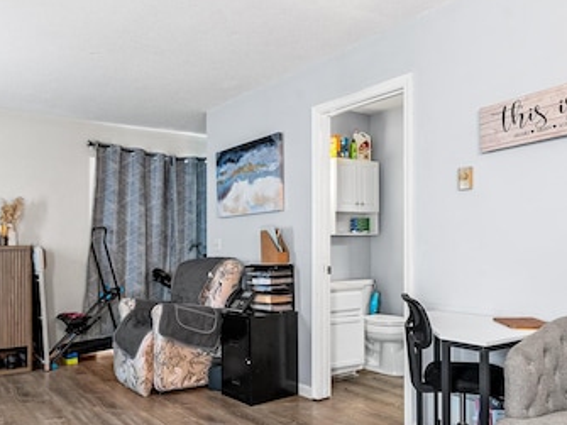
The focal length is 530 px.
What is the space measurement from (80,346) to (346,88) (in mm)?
3512

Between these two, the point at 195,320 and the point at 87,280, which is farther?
the point at 87,280

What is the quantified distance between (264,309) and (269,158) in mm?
1227

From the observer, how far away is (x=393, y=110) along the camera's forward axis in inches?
203

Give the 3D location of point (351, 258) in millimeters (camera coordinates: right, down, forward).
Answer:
(620, 444, 5098)

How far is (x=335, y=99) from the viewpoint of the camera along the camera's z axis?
12.7 feet

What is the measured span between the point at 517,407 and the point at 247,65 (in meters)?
2.94

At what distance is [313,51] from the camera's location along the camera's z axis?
385cm

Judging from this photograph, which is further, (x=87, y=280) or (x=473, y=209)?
(x=87, y=280)

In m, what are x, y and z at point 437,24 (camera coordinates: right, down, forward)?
(0.85, -1.05, 3.25)

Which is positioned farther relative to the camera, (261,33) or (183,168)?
(183,168)

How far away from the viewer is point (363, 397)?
158 inches

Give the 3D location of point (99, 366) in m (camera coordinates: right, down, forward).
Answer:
(-1.78, 1.49, 4.87)

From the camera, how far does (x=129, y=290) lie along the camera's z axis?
5.58m

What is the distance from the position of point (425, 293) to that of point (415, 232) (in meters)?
0.37

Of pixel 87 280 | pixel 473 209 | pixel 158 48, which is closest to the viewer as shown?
pixel 473 209

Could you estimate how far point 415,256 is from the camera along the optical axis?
10.8 feet

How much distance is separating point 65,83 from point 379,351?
355 centimetres

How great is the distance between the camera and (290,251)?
4.22 meters

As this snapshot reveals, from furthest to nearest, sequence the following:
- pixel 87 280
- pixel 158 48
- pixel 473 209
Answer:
pixel 87 280
pixel 158 48
pixel 473 209

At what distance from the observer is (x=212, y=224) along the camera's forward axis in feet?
16.8

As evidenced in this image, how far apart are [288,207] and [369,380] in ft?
5.44

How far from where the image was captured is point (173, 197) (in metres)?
6.02
